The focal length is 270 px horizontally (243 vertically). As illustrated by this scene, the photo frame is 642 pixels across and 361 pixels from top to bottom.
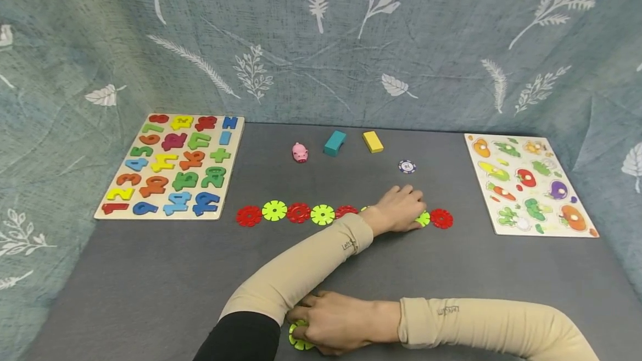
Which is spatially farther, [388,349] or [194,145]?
[194,145]

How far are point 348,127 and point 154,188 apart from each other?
0.45 metres

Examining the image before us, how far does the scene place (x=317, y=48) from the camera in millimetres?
514

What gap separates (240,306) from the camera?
1.008ft

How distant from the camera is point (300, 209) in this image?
1.803 feet

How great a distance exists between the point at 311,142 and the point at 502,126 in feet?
1.64

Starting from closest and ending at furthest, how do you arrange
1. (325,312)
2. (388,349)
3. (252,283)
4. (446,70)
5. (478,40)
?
(252,283), (325,312), (388,349), (478,40), (446,70)

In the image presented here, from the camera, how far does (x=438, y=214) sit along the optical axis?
1.811 feet

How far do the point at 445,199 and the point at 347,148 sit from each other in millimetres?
254

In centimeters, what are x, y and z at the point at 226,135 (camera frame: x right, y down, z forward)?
(-21.5, -11.3, 63.7)

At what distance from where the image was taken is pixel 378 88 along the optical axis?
58.8 cm

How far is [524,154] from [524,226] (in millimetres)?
224

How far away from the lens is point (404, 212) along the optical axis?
0.46m

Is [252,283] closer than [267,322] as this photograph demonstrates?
No

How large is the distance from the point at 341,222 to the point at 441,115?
43.6 centimetres

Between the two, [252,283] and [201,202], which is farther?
[201,202]

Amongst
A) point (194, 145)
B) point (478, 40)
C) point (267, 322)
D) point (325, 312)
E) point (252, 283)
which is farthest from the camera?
point (194, 145)

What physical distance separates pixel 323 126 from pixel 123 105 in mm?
415

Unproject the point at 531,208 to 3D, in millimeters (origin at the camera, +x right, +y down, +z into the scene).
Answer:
(456, 66, 555)

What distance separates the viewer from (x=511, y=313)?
317mm

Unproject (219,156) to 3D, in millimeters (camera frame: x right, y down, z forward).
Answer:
(-217, -59, 604)

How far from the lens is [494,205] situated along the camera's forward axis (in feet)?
1.83

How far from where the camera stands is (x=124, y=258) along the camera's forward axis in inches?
19.24
